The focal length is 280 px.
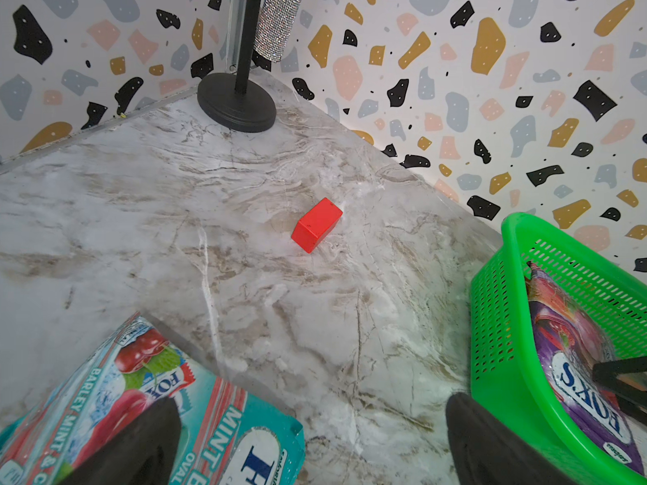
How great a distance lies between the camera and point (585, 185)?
0.446 meters

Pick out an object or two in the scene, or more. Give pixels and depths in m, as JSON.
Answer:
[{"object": "teal candy bag", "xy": [222, 426], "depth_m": 0.167}]

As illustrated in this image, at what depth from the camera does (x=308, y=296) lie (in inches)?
10.83

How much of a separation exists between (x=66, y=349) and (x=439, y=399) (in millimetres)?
310

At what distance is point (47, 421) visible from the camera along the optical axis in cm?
13.9

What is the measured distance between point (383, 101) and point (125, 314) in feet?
1.533

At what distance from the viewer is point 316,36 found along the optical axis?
46.8 cm

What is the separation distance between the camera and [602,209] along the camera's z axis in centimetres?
45.5

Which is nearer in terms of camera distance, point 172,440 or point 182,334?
point 172,440

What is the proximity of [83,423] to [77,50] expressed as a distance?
1.140ft

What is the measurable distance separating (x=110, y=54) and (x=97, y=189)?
0.184 m

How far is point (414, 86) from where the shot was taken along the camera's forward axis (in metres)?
0.457

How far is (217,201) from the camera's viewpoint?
297 millimetres

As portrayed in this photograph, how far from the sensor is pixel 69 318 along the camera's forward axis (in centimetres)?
18.8

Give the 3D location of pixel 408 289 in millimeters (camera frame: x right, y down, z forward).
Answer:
(101, 54, 335)

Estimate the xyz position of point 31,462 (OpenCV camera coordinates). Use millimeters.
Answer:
(-147, 103, 129)

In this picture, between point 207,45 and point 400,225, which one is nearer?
point 400,225

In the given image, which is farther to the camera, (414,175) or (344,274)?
(414,175)
